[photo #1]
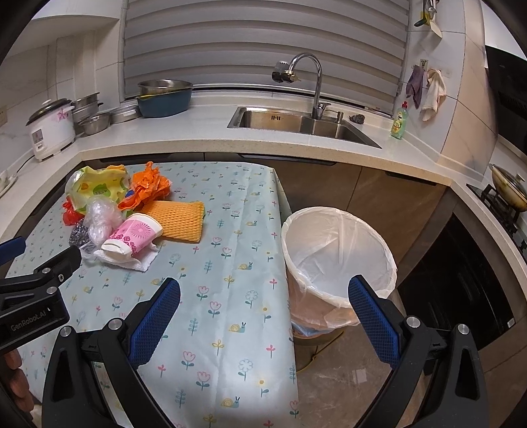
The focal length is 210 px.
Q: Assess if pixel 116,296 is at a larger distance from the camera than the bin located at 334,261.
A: Nope
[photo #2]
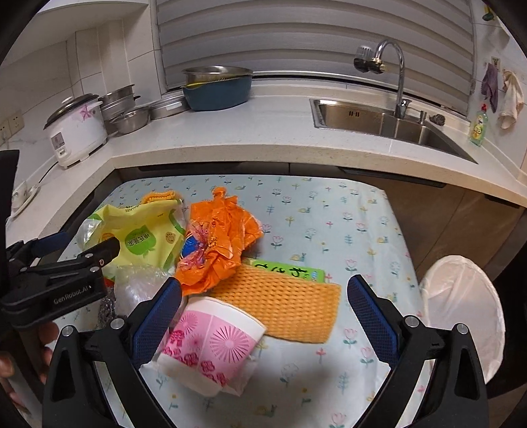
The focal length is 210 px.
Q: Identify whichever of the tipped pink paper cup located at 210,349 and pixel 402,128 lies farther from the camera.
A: Pixel 402,128
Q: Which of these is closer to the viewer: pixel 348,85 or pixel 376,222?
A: Pixel 376,222
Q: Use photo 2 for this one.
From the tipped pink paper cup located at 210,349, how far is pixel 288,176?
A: 354 millimetres
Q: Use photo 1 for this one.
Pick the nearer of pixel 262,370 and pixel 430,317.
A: Pixel 262,370
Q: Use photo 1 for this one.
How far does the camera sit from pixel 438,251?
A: 721 millimetres
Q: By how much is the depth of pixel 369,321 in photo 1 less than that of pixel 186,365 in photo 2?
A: 52 millimetres
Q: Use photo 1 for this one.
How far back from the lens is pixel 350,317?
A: 305 millimetres
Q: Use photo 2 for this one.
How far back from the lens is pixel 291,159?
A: 417 millimetres
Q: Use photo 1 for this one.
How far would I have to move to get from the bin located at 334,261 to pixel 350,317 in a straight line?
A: 230 millimetres
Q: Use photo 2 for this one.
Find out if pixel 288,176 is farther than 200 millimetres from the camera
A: Yep
